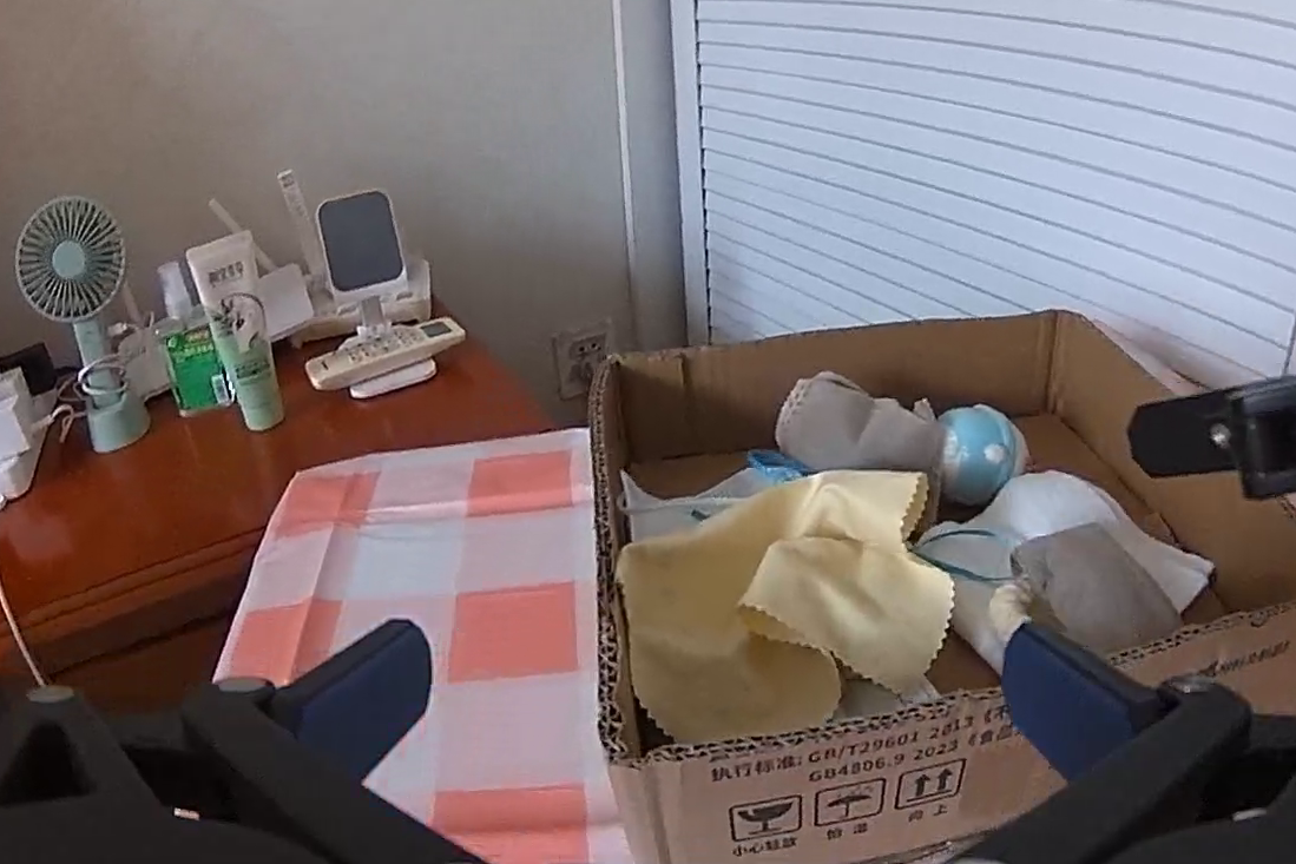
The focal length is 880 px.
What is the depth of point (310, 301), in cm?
76.6
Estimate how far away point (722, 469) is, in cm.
44.5
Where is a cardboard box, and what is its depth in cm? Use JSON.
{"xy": [914, 780], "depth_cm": 23.2}
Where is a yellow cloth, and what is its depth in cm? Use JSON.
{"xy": [750, 609], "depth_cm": 29.2}
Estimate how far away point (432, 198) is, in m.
0.92
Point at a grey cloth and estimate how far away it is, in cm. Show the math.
Location: (829, 423)
Edge pixels: (777, 420), (938, 424)
Apparent size = √((938 − 777)² + (424 − 420)²) = 161 px
Physical size ≈ 7.6 cm
Depth = focal length × physical size / apparent size = 880 × 7.6 / 161 = 41.5 cm
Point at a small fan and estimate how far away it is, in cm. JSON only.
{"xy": [68, 258], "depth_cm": 56.4}
